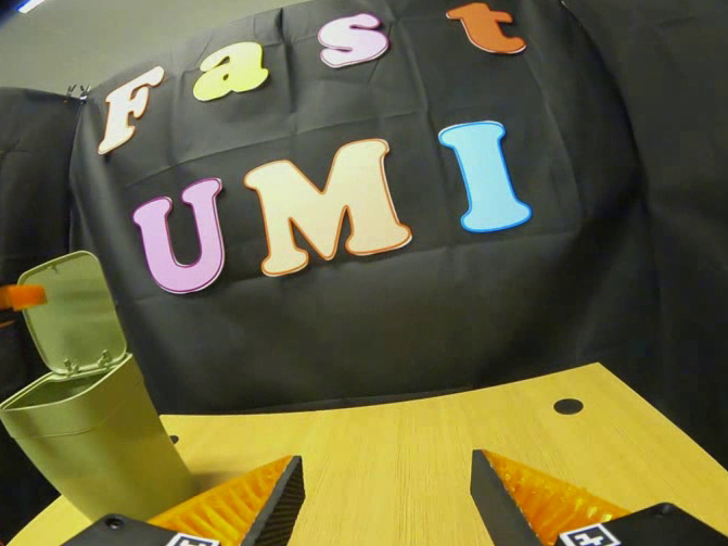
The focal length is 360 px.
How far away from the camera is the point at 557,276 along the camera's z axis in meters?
0.738

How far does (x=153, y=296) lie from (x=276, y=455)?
623 mm

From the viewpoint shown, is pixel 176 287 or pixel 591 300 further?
pixel 176 287

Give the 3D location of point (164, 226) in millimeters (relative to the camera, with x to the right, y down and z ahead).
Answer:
(-546, -168, 876)

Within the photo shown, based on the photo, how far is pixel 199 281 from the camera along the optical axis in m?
0.856

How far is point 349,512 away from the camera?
370 mm

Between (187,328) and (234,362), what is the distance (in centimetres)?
17.2

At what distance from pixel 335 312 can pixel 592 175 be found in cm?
73.1

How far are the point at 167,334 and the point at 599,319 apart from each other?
44.52 inches

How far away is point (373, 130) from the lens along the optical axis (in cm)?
80.2

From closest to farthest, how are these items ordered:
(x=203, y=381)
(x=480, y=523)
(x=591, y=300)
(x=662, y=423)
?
(x=480, y=523) → (x=662, y=423) → (x=591, y=300) → (x=203, y=381)

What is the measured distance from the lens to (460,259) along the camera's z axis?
0.766m

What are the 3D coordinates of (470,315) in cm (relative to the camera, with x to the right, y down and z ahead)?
(23.7, 10.1, 76.7)

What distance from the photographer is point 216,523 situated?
76 mm

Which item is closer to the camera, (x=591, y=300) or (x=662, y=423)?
(x=662, y=423)

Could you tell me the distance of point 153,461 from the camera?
0.353m

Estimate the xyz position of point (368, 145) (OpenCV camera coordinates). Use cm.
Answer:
(0.9, -34.4, 80.2)

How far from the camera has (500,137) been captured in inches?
29.62

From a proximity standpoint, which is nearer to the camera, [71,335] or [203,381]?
[71,335]

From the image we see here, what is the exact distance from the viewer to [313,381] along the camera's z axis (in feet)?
2.699

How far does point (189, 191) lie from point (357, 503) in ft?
2.945

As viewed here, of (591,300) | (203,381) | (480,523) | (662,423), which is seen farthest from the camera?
(203,381)

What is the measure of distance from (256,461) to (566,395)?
59.9 cm
